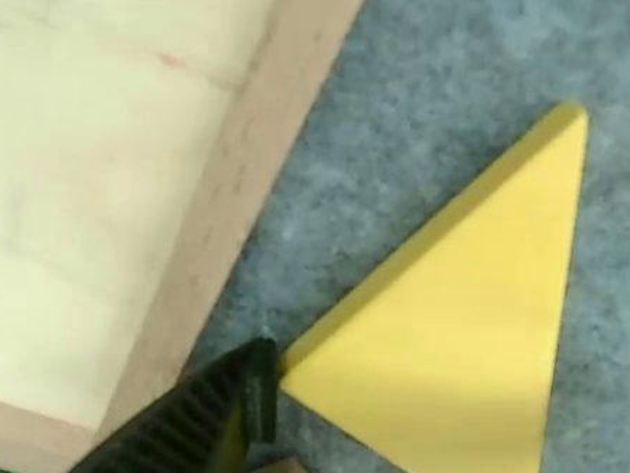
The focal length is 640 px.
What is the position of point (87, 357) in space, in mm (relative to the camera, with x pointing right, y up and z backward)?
(-43, -23, -122)

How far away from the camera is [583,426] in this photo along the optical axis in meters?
0.130

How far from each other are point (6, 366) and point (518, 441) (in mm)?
97

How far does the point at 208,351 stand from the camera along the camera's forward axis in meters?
0.124

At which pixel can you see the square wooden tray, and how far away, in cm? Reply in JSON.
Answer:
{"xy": [271, 139], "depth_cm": 9.2}

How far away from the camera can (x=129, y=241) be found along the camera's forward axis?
0.109 meters

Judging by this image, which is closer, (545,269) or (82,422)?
(545,269)

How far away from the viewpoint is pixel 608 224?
107 mm

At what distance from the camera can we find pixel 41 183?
4.10 inches

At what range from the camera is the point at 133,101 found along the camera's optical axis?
0.097 m

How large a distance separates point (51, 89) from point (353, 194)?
4.9 centimetres

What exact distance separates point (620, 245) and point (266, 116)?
65 millimetres

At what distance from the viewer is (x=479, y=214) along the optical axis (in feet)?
0.303

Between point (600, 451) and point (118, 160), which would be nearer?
point (118, 160)

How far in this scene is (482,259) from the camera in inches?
3.79

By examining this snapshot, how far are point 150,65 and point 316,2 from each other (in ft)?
0.089

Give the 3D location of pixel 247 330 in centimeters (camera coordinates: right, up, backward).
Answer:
(-1.3, -1.8, -12.0)

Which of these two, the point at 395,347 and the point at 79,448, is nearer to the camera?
the point at 395,347

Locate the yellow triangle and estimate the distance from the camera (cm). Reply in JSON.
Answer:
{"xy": [456, 366], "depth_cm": 10.7}
